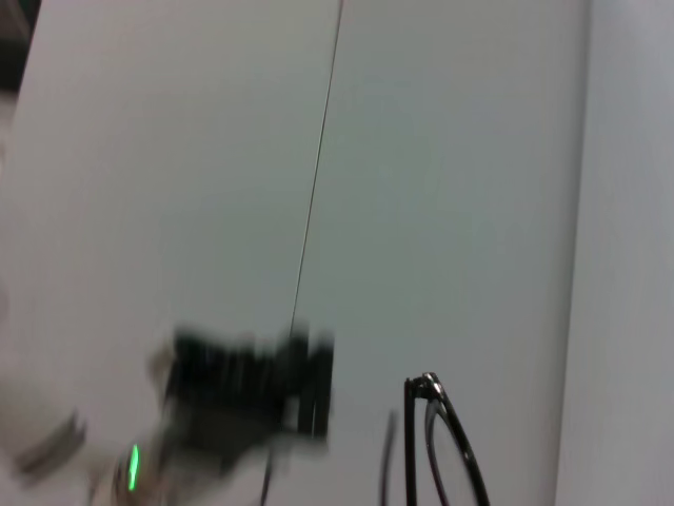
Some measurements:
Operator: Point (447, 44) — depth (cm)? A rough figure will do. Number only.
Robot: 87
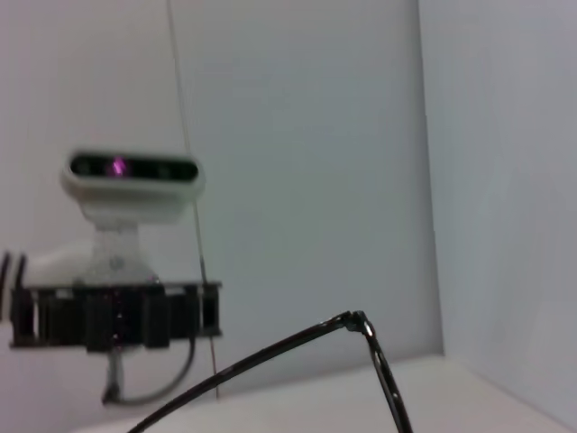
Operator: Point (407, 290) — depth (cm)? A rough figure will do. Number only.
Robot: 86
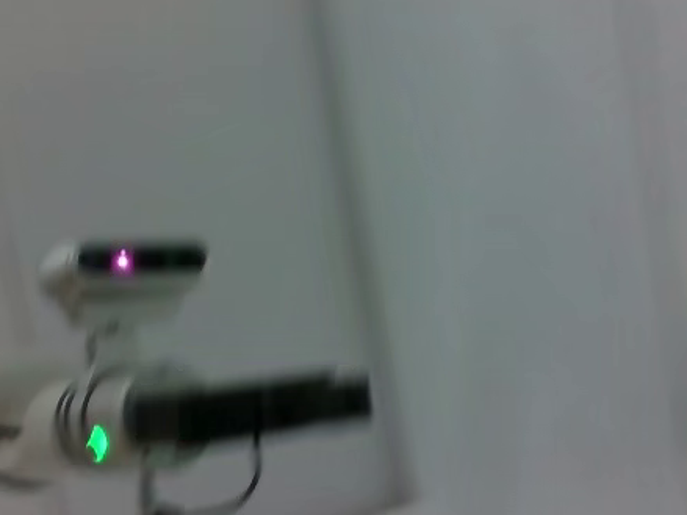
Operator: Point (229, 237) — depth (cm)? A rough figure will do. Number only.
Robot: 79
